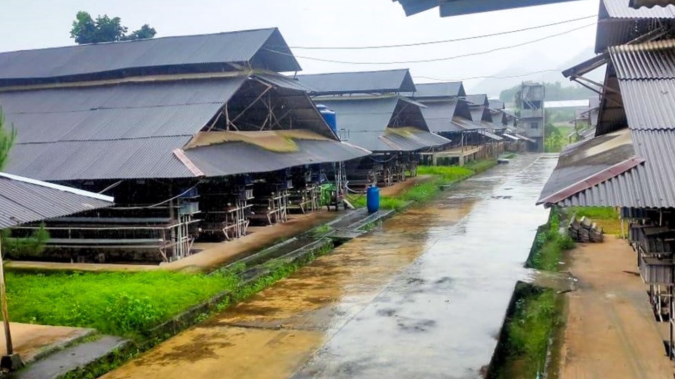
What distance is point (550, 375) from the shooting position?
7225mm

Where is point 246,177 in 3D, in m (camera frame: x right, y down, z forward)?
(-2.65, -0.36, 17.51)

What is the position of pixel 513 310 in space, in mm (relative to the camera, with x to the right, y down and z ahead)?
(3015, 2063, 10247)

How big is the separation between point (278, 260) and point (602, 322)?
283 inches

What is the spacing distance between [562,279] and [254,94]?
11648 millimetres

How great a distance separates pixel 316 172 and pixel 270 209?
180 inches

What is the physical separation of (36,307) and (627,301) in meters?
10.1

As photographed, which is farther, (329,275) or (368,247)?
(368,247)

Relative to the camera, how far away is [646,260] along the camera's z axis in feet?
23.0

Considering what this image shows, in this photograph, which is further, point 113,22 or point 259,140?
point 113,22

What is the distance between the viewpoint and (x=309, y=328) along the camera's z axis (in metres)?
9.38

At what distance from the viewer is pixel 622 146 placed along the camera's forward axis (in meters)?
7.97

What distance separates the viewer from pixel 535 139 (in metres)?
64.7

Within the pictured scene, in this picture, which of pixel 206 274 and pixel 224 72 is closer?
pixel 206 274

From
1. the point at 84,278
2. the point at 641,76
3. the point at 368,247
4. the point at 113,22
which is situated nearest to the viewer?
the point at 641,76

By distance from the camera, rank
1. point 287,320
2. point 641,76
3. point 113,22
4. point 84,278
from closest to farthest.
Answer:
point 641,76 → point 287,320 → point 84,278 → point 113,22

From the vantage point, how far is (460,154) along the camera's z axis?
4026cm

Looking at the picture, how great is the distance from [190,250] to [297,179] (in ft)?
26.4

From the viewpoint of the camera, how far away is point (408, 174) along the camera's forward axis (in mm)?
34250

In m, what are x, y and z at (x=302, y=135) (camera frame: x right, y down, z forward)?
(-1.26, -1.92, 21.13)

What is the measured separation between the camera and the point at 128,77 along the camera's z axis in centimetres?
1859

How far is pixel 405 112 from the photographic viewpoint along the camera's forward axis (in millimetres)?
32869

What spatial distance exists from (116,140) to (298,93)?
6.52m
